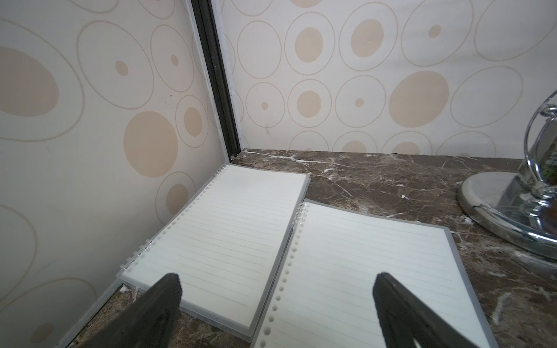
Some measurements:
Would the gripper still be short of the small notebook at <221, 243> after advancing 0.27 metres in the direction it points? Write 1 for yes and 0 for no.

0

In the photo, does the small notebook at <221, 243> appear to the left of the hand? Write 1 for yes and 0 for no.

1

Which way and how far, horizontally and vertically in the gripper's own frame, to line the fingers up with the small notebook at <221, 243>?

0.074 metres left, 0.109 metres down

